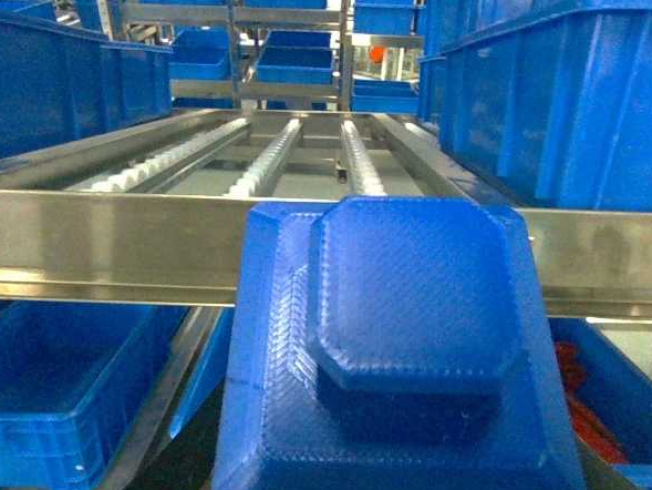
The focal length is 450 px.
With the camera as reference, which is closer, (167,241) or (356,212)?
(356,212)

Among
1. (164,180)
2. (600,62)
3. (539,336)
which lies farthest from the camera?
(164,180)

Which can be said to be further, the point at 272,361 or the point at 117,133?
the point at 117,133

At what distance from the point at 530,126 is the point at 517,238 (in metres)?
0.393

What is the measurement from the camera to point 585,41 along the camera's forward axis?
0.332 m

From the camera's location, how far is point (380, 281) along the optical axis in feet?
0.198

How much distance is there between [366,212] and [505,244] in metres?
0.020

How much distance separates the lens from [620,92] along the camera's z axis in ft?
1.086

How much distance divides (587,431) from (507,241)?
931mm

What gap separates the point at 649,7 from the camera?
30.7 cm

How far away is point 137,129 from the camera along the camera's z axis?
2.607 feet

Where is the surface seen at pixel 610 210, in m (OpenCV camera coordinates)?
(0.234, -0.029, 0.365)

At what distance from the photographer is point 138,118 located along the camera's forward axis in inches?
39.63

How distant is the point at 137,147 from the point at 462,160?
52.3 centimetres

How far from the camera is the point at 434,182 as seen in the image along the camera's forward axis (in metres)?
0.504

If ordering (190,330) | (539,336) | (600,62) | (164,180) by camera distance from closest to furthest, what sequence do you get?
(539,336) < (600,62) < (164,180) < (190,330)

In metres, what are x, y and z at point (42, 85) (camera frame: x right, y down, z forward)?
(-0.384, -0.216, 0.614)

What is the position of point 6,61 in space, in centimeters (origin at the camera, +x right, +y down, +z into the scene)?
(-37.8, -21.7, 53.9)

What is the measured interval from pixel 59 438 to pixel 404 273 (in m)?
0.764

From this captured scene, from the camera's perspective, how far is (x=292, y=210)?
0.068m

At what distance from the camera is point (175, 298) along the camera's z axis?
0.382m

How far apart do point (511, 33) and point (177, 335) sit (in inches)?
39.24

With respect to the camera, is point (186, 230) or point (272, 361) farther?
point (186, 230)
